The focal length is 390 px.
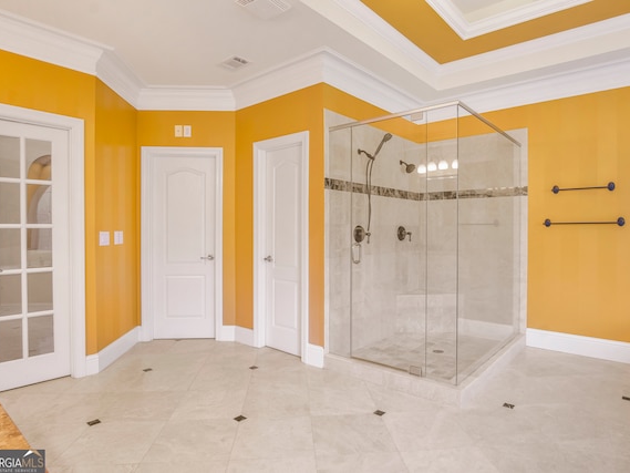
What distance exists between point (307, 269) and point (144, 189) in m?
2.00

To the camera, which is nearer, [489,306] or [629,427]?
[629,427]

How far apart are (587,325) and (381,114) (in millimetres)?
2884

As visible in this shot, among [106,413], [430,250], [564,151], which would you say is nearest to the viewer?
[106,413]

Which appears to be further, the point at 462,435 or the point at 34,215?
the point at 34,215

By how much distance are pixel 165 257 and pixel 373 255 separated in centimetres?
225

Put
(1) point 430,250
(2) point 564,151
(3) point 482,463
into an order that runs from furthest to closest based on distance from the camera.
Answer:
1. (2) point 564,151
2. (1) point 430,250
3. (3) point 482,463

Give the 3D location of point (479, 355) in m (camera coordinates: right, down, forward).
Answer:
(1.40, 1.00, 3.23)

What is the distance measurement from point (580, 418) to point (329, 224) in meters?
2.27

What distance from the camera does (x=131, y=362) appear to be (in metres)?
3.57

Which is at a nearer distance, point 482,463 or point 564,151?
point 482,463

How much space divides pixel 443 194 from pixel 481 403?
5.00 ft

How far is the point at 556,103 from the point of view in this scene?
148 inches

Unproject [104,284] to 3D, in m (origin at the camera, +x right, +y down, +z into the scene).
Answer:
(-1.87, 0.42, 3.53)

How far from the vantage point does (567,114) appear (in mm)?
3690

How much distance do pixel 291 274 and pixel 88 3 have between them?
255cm

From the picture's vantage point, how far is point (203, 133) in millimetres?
4199

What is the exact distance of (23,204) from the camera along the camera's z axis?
302 cm

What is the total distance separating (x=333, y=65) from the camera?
3.42 metres

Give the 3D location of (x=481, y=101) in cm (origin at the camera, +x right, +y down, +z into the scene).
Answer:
(182, -148, 419)

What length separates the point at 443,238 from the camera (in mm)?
2958

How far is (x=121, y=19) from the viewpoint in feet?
9.30

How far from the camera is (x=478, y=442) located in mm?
2178
